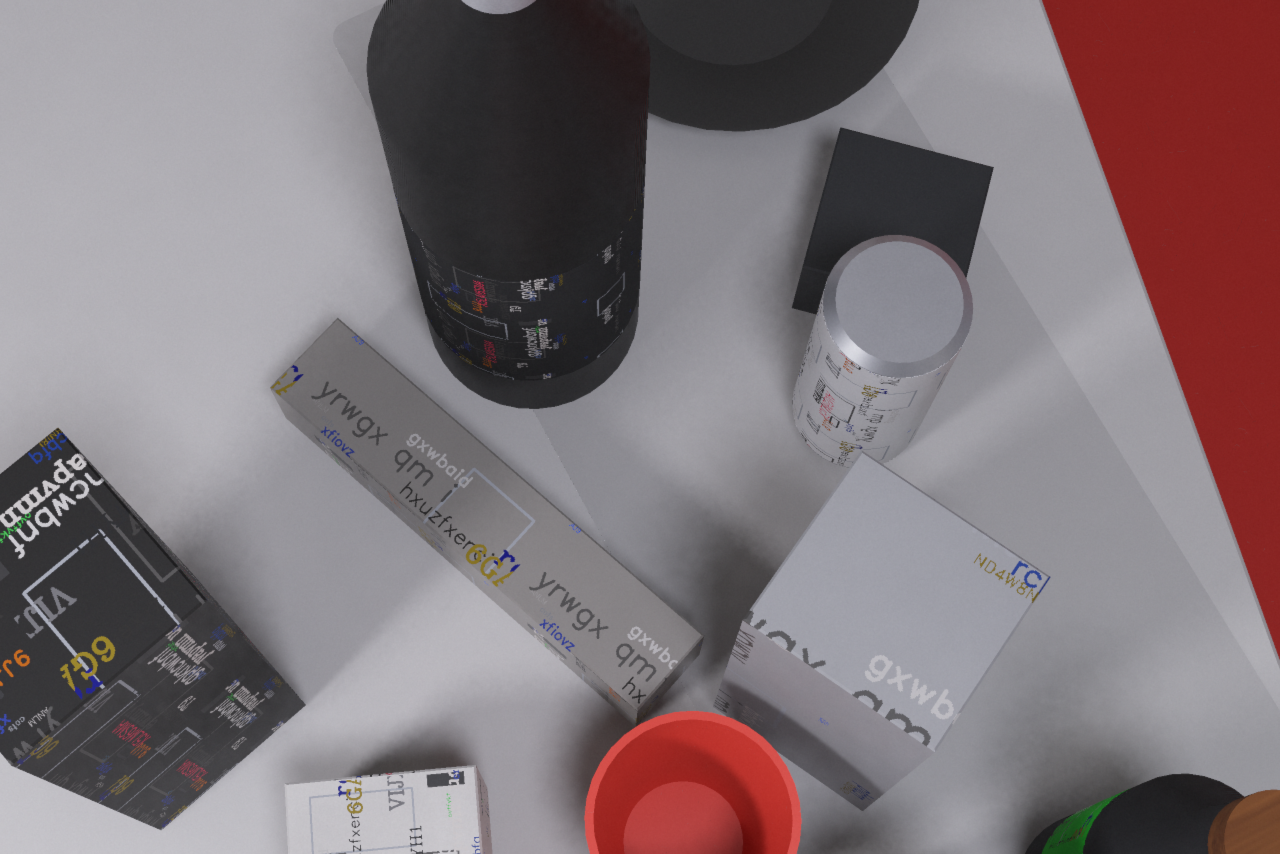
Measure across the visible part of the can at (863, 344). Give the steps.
Real size: about 5.3 cm
Endpoints: (815, 320), (942, 383)
Apparent size = sqrt((942 - 815)^2 + (383 - 320)^2) = 142 px
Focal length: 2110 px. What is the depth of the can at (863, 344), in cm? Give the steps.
Depth = focal length * real size / apparent size = 2110 * 5.3 / 142 = 78.8 cm
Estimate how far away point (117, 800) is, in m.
0.73
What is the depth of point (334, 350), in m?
0.82
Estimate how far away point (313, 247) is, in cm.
88.3
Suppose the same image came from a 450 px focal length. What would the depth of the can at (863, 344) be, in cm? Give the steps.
Depth = focal length * real size / apparent size = 450 * 5.3 / 142 = 16.8 cm
